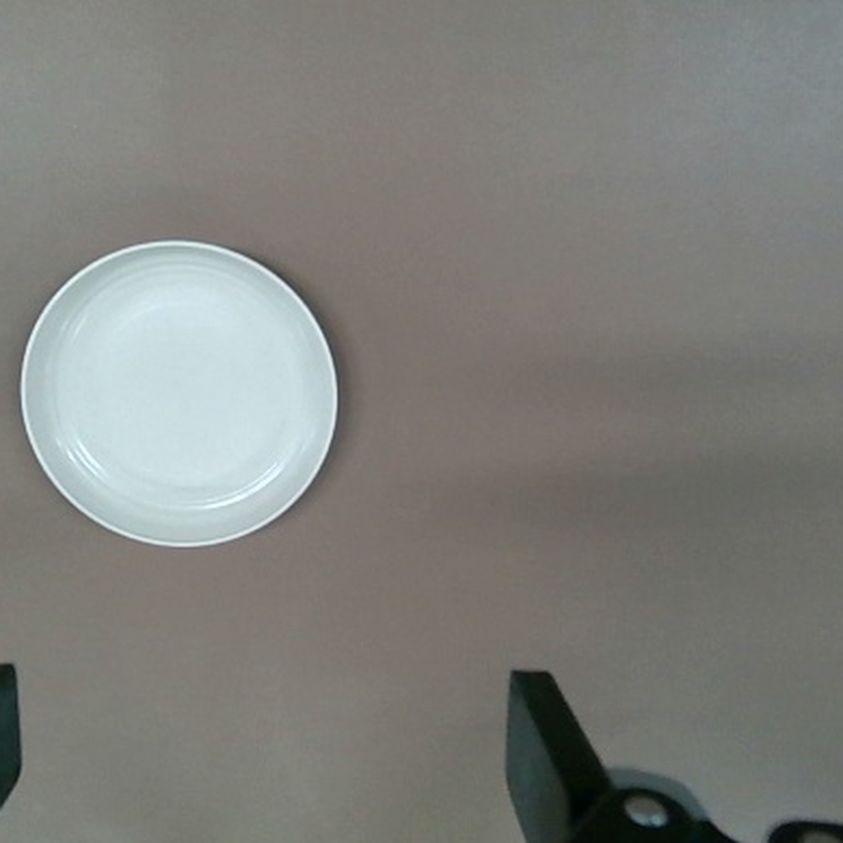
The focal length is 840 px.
Move the jaws to point at the plate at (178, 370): how far each way? Report lengths in cm. Roughly is fine. Reply in plain English.
Answer:
To center the plate on the tool axis, the gripper moves 8 centimeters left and 3 centimeters up.
How far is it, along the gripper's heading, from the fingertips to the plate? Report lengths in cm. Roughly is fine. Reply in plain English.
Answer:
Ignoring sideways offset, the plate is ahead of the fingertips along the tool axis by 38 centimeters.
